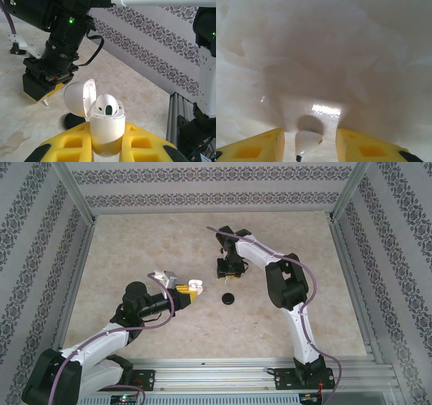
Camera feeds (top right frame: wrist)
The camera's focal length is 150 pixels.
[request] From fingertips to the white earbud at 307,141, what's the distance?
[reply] 0.4 cm.
